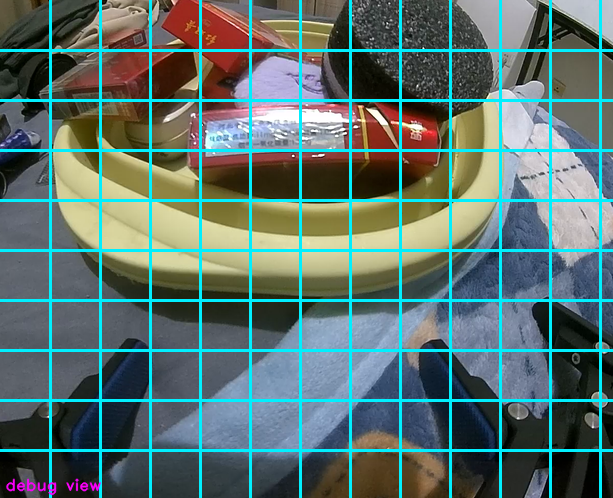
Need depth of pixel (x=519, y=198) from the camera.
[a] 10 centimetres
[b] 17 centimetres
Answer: [b]
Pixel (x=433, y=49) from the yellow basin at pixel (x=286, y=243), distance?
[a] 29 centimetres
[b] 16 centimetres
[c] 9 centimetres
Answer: [c]
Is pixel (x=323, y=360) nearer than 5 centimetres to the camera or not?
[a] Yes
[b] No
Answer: [b]
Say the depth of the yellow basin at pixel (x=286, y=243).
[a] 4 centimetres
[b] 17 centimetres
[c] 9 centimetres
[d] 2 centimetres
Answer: [c]
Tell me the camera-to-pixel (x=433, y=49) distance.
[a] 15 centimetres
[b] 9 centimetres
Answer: [b]
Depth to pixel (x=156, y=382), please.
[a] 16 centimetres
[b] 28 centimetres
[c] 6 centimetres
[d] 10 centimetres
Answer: [d]
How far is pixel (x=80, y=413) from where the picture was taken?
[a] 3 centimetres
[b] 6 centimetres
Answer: [b]
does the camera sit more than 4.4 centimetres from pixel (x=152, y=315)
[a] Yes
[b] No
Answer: [a]
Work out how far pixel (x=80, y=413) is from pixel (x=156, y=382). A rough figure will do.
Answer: 4 centimetres
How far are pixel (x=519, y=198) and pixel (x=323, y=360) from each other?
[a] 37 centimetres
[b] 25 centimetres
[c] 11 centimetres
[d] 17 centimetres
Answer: [d]
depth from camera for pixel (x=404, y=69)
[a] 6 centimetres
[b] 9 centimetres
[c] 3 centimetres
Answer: [b]
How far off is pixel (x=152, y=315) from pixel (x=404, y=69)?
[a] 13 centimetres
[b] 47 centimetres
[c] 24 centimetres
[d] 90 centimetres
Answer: [a]
